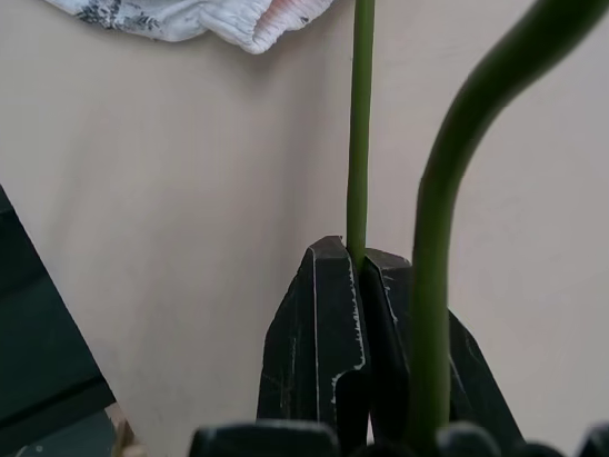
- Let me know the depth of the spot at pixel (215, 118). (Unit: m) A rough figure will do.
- 0.17 m
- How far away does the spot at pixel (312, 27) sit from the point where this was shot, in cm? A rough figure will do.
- 18 cm
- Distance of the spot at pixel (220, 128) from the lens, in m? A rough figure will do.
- 0.17 m
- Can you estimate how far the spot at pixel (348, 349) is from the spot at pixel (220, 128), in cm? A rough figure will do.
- 13 cm
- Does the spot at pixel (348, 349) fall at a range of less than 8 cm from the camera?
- yes
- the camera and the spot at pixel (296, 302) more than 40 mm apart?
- yes
